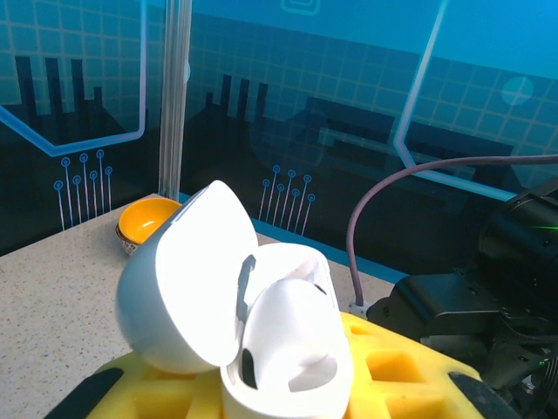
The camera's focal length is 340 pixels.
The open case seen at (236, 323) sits 6.2 centimeters from the camera.
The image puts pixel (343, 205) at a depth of 72.0 centimeters.
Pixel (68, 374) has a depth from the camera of 37.8 centimeters.
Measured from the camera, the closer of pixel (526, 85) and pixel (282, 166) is pixel (526, 85).
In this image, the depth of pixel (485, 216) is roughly 62.2 centimeters.
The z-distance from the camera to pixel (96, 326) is 44.4 centimeters.
